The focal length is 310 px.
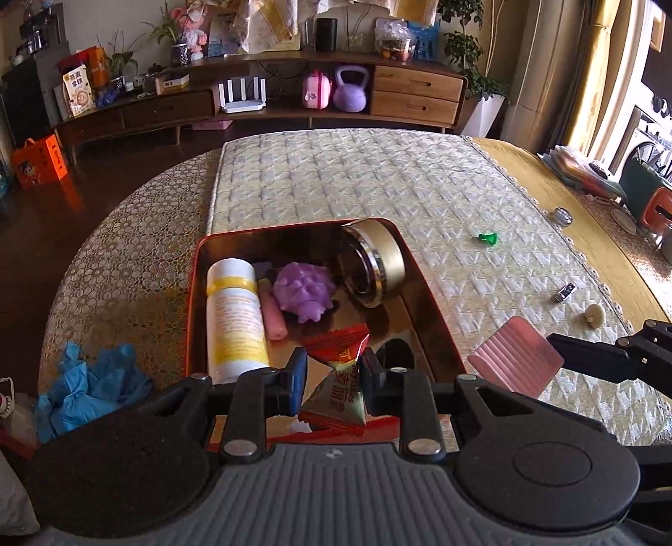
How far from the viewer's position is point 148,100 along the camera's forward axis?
129.0cm

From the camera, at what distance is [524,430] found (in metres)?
0.057

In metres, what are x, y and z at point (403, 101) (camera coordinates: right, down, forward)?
(0.376, -0.946, 1.453)

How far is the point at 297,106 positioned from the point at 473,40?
3.690ft

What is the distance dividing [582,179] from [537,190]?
0.197 meters

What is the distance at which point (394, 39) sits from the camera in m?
1.276

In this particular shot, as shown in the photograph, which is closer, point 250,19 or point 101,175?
point 250,19

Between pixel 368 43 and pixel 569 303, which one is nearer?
pixel 569 303

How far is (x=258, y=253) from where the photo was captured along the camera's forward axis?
0.288m

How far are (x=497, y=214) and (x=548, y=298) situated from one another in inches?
6.33

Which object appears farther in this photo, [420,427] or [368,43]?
[368,43]

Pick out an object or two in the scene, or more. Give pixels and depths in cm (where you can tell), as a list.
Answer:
- red candy packet (336, 370)
- gold jar (370, 261): 23.8 cm
- white bottle (235, 315): 22.3 cm
- red box (193, 294): 22.7 cm

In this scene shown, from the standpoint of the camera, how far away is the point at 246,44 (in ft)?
4.328

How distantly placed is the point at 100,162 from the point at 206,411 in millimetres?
2117

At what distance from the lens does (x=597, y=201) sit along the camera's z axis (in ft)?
1.732

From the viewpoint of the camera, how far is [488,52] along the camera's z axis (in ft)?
4.255

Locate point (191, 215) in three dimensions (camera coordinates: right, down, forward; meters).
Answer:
(-0.189, -0.086, 0.387)

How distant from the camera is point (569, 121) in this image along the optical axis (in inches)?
47.61
